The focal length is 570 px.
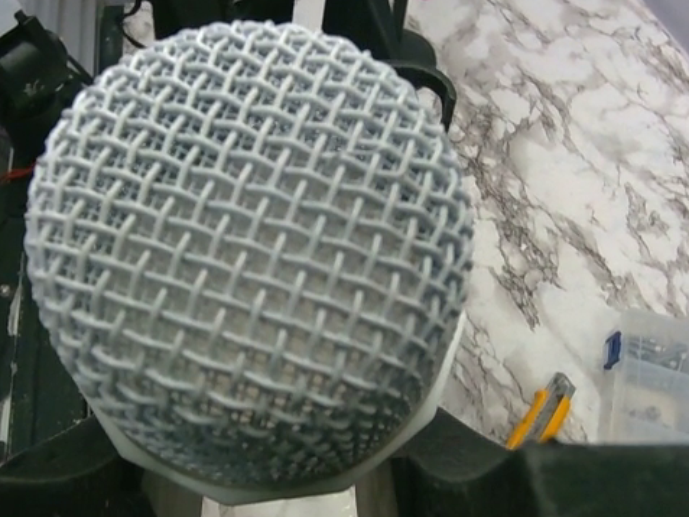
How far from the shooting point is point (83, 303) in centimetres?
6.4

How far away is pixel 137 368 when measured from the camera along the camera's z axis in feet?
0.206

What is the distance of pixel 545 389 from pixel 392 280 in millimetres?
463

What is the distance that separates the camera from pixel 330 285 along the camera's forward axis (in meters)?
0.066

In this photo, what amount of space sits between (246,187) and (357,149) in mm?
14

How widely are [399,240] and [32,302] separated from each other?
1.753 ft

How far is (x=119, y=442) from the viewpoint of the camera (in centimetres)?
7.5

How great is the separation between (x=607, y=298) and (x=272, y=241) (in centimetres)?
55.0

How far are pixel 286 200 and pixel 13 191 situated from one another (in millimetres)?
618

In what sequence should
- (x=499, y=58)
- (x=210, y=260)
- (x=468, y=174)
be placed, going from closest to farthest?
(x=210, y=260), (x=468, y=174), (x=499, y=58)

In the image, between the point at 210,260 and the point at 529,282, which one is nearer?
the point at 210,260

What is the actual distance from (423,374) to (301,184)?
2.8 cm

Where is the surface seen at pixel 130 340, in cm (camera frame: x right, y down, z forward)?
(-2.4, 0.9, 6.3)

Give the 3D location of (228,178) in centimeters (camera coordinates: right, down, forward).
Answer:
(-1.3, -0.9, 6.5)

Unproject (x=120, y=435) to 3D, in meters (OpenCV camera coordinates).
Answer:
(-0.030, 0.023, 0.072)

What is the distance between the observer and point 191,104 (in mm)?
67

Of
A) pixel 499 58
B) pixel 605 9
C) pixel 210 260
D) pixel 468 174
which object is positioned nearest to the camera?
pixel 210 260

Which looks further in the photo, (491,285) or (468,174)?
(468,174)

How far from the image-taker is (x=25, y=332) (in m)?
0.493

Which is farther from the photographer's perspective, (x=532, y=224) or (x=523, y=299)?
(x=532, y=224)

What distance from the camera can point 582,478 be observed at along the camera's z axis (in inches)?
1.30

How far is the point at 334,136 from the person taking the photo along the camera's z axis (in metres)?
0.068

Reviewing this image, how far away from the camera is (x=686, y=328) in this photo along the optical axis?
0.488 meters
